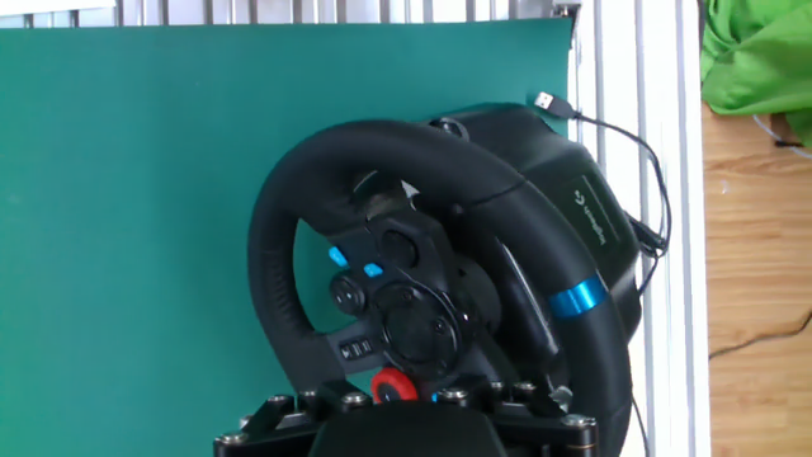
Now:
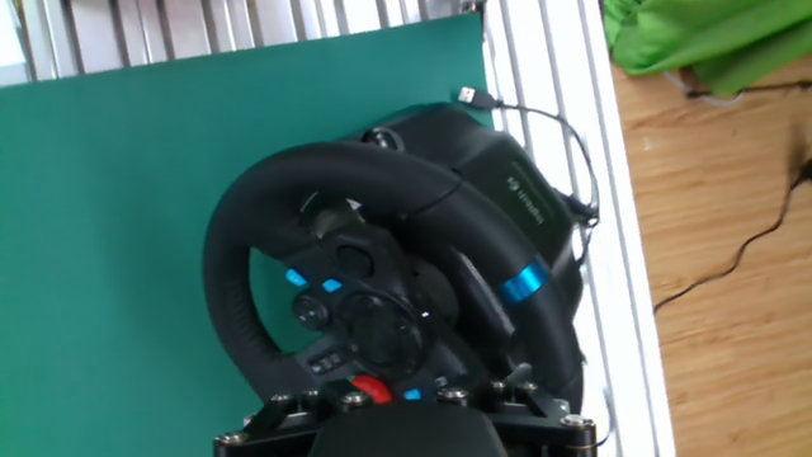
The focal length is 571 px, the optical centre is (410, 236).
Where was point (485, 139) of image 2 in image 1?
[557, 146]
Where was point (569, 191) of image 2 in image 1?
[637, 217]
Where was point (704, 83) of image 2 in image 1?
[795, 133]
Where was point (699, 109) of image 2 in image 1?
[785, 160]
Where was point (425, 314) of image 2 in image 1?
[465, 316]
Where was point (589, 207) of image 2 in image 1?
[658, 236]
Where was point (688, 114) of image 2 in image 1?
[772, 163]
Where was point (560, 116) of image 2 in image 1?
[639, 137]
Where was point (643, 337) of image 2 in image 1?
[694, 384]
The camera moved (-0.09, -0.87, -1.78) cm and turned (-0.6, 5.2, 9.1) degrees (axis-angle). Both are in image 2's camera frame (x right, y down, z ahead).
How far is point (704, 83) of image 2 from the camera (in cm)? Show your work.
In image 1: (795, 133)
Lens distortion: small
Corrected for the turn = (795, 133) rotated by (0.6, -5.2, -9.1) degrees = (705, 80)
Shift in y = 80 - 83 = -3 px, too small to triangulate
Depth by eye ≈ 146.9 cm
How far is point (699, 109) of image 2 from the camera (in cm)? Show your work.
In image 1: (785, 160)
Lens distortion: small
Corrected for the turn = (785, 160) rotated by (0.6, -5.2, -9.1) degrees = (700, 106)
Shift in y = 106 - 109 = -3 px, too small to triangulate
Depth by eye ≈ 153.8 cm
